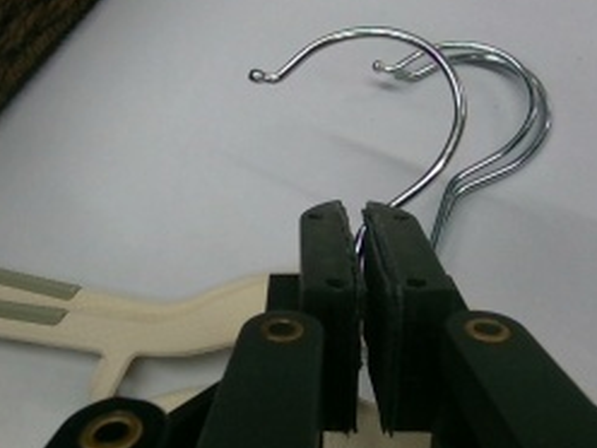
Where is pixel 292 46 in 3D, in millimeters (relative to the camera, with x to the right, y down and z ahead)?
(-2, -66, 194)

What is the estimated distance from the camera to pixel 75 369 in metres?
0.167

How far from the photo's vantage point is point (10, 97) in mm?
233

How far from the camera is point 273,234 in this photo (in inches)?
6.45

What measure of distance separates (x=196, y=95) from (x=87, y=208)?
58 millimetres

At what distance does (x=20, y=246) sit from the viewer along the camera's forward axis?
196mm

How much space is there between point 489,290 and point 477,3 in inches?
3.98

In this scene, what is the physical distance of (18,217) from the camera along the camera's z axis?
0.203 metres

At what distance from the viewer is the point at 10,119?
0.229 m

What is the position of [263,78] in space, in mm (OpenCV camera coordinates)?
(-13, -54, 192)

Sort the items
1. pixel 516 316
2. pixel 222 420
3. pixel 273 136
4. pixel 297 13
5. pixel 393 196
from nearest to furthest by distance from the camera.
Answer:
pixel 222 420 < pixel 516 316 < pixel 393 196 < pixel 273 136 < pixel 297 13

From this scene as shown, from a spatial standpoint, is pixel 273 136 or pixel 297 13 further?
pixel 297 13

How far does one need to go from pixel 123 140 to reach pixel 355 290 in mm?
149

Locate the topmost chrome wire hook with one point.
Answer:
[460,107]

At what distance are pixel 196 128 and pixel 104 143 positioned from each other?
40 mm

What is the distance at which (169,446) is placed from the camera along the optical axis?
57 mm

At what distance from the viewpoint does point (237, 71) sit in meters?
0.198

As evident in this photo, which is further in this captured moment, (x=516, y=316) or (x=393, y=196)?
(x=393, y=196)
